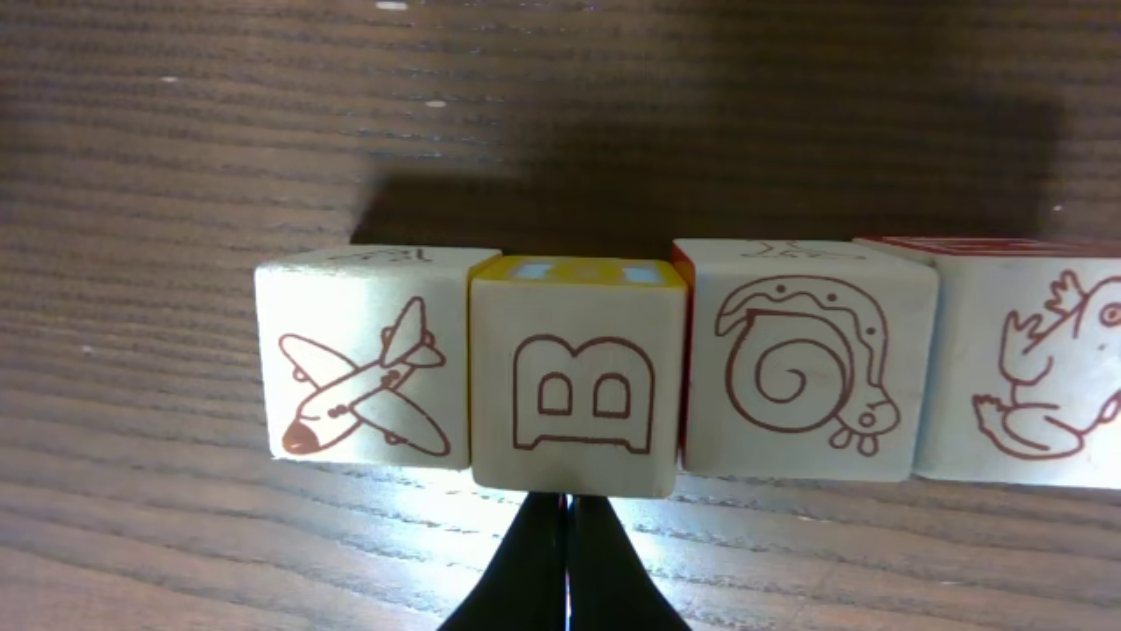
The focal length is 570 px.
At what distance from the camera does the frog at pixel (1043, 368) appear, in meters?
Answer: 0.070 m.
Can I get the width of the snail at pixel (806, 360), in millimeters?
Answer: 20 mm.
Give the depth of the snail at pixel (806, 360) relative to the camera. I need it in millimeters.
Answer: 73 mm.
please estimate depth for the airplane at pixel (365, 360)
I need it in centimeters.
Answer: 7.8 cm.
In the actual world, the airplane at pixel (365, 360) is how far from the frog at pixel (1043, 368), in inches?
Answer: 3.4 in.
